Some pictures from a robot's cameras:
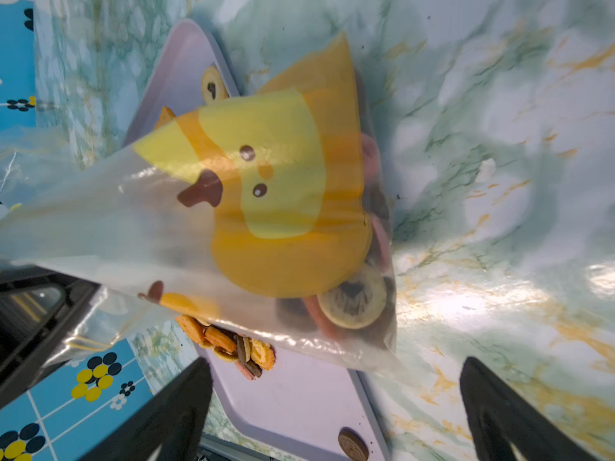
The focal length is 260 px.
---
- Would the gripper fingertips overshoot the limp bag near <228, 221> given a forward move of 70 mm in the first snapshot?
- yes
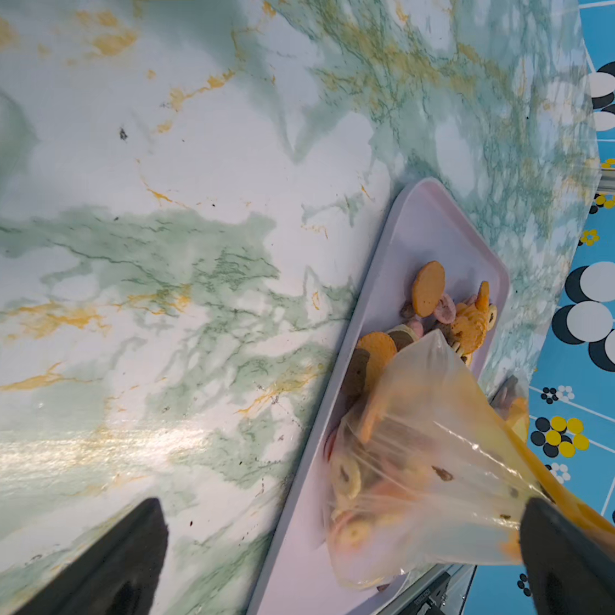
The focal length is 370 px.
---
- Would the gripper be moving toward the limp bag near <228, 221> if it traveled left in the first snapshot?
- yes
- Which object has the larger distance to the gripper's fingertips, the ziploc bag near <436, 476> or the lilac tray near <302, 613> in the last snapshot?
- the lilac tray
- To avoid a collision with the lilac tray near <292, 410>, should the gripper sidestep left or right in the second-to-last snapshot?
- right
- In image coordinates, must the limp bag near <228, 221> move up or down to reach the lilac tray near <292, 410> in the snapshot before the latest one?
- down
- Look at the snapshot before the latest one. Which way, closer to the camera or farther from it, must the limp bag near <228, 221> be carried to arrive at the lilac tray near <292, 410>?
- farther
